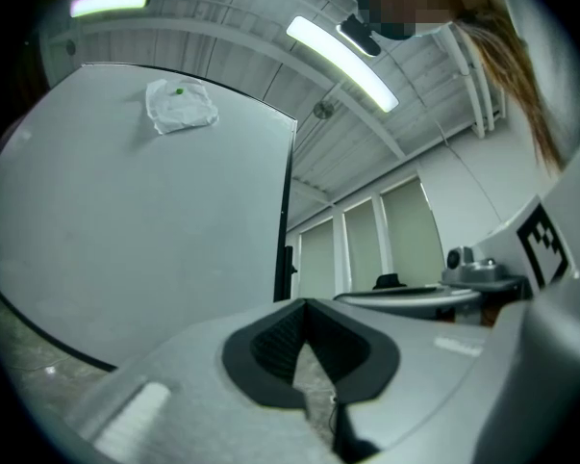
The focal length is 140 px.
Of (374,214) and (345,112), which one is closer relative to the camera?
(345,112)

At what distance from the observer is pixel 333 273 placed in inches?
100.54

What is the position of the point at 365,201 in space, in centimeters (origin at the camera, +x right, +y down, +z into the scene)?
(129.8, -52.7, 230.6)

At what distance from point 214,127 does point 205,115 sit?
0.049m

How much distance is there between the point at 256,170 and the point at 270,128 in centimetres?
20.6

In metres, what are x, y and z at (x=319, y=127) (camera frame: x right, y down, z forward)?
(0.347, -1.257, 1.496)

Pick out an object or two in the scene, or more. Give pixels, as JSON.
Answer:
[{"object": "whiteboard", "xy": [149, 224]}, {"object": "crumpled white cloth", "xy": [180, 105]}]

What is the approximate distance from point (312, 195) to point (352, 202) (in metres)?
0.757

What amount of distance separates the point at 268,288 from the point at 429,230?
2.122 m

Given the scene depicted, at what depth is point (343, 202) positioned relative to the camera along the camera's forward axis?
267.5 cm

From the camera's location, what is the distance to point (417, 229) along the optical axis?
1.534 meters

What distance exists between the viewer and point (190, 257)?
23.9 cm

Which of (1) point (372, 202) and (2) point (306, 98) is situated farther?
(1) point (372, 202)

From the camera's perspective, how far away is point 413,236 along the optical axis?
1575mm

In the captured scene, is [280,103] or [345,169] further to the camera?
[345,169]

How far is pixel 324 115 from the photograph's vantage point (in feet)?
3.415

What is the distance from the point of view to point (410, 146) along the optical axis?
1.425m

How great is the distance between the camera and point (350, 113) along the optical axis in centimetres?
125.6
